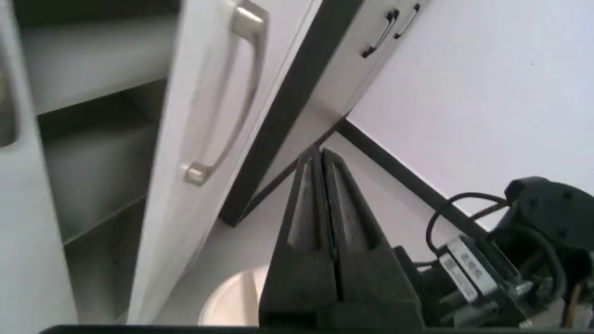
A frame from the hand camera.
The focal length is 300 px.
Question: Need depth of point (510,122) from the camera. (in centimeters) Number only.
Answer: 86.9

Question: I need to know which is nearer the camera, point (549,192) or point (559,105).
Answer: point (549,192)

Question: Tell me the distance from the viewpoint to point (545,121). (in centimeters) Number only.
Answer: 83.2

Question: What's the camera-distance offset of point (386,149) beyond point (555,39)? (in centimeters) Number only.
Answer: 35.5

Question: What's the camera depth reading for point (510,227)? (in centimeters) Number only.
Answer: 23.3

